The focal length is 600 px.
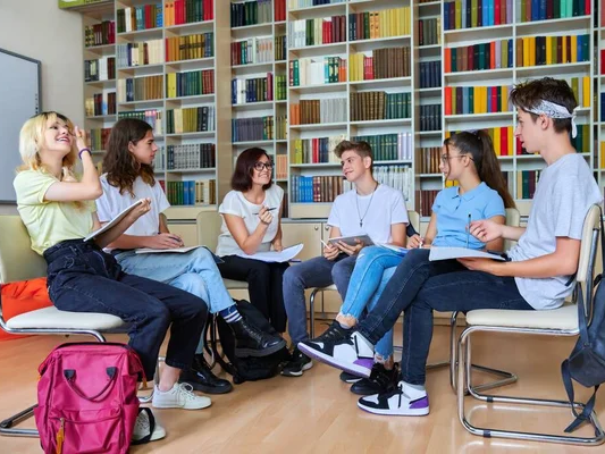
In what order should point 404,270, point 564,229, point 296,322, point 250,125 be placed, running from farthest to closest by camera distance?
point 250,125, point 296,322, point 404,270, point 564,229

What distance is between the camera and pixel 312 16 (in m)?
4.82

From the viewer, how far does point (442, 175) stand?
4.46 meters

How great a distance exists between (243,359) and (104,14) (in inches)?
163

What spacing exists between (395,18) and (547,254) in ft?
9.82

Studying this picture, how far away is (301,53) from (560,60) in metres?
1.94

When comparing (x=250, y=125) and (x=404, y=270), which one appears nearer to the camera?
(x=404, y=270)

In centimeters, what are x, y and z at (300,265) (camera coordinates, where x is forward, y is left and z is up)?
(286, 1, -18)

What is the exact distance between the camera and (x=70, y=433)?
5.71ft

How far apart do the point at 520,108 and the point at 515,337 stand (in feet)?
6.78

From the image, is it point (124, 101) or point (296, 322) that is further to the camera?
point (124, 101)

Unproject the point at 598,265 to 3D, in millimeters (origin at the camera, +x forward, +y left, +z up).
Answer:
(3751, -1868, -240)

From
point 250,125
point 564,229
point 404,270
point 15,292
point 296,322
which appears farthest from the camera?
point 250,125

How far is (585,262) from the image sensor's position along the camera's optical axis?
1.75m

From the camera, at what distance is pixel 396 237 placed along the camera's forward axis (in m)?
2.93

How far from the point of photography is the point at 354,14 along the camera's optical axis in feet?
14.9

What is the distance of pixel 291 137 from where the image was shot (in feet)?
15.7

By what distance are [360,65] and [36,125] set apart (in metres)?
2.90

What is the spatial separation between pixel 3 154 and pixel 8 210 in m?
0.42

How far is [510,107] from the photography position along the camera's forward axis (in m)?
4.17

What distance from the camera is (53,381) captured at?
175 centimetres

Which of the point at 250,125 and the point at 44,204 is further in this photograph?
the point at 250,125

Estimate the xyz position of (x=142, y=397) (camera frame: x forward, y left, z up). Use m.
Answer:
(2.42, 0.65, -0.69)
